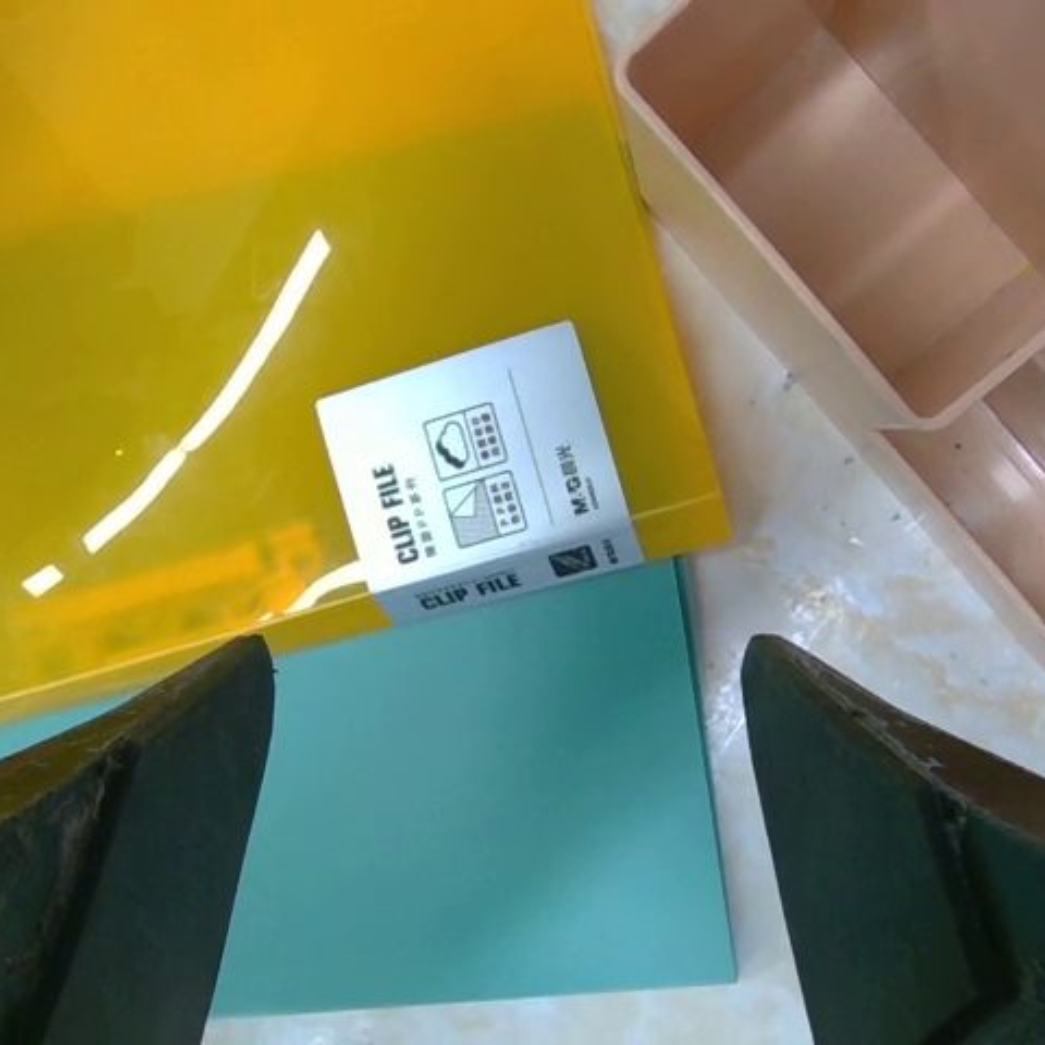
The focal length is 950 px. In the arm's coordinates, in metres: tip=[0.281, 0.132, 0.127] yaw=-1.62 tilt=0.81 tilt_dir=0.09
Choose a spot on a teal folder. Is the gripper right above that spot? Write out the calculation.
Teal folder: pixel (482, 865)
Spot straight below the gripper: (567, 580)
Gap right in the picture ≈ -0.024 m
Gap up in the picture ≈ -0.082 m
Picture right, in the arm's axes = (cos(yaw), sin(yaw)) = (cos(-1.62), sin(-1.62)) = (-0.049, -0.999)
Picture up, in the arm's axes = (-sin(yaw), cos(yaw)) = (0.999, -0.049)
Move = gap right * picture right + gap up * picture up = -0.024 * (-0.049, -0.999) + (-0.082) * (0.999, -0.049) = (-0.081, 0.028) m
Target = tip + move = (0.281, 0.132) + (-0.081, 0.028) = (0.200, 0.160) m
Length of the move = sqrt((-0.081)^2 + 0.028^2) = 0.086 m
Lined up (within 0.02 m)? 0.086 >= 0.02, so no
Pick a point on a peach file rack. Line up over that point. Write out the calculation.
Peach file rack: pixel (982, 223)
Spot straight below the gripper: (567, 580)
Gap right in the picture ≈ 0.103 m
Gap up in the picture ≈ 0.091 m
Picture right, in the arm's axes = (cos(yaw), sin(yaw)) = (cos(-1.62), sin(-1.62)) = (-0.049, -0.999)
Picture up, in the arm's axes = (-sin(yaw), cos(yaw)) = (0.999, -0.049)
Move = gap right * picture right + gap up * picture up = 0.103 * (-0.049, -0.999) + 0.091 * (0.999, -0.049) = (0.086, -0.107) m
Target = tip + move = (0.281, 0.132) + (0.086, -0.107) = (0.367, 0.025) m
Length of the move = sqrt(0.086^2 + (-0.107)^2) = 0.137 m
Already lined up (within 0.02 m)? 0.137 >= 0.02, so no
